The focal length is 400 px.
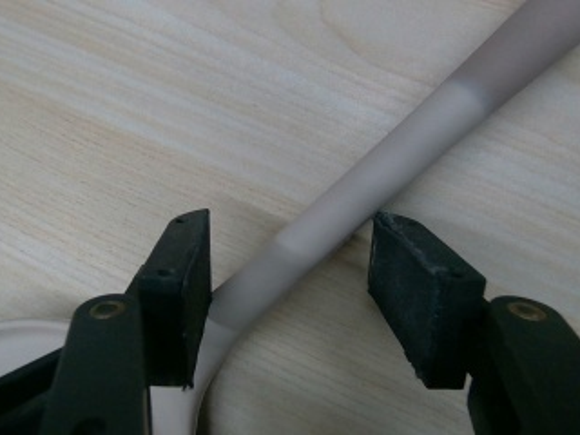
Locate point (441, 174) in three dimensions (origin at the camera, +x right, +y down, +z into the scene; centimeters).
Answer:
(4.4, -1.3, 11.9)

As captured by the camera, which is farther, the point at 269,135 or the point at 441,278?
the point at 269,135

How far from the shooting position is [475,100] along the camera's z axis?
10.9 centimetres

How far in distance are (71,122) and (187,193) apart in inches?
1.91

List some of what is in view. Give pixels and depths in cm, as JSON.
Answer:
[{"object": "spatula handle", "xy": [406, 145], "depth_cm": 10.9}]

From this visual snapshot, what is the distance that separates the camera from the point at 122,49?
0.13 m

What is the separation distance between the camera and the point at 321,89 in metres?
0.12

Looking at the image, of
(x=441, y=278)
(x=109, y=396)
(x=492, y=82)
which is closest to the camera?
(x=109, y=396)

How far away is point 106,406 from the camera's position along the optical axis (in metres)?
0.04

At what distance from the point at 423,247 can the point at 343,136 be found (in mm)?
54

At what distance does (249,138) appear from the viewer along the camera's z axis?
12.4 centimetres

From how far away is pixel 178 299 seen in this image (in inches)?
2.58

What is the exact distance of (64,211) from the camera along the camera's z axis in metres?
0.12

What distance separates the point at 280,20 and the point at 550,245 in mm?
105

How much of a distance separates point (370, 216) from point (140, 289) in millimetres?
66

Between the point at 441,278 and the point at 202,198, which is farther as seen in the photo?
the point at 202,198

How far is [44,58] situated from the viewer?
0.13 m

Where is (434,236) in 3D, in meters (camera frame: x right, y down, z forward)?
(0.029, 0.004, 0.084)
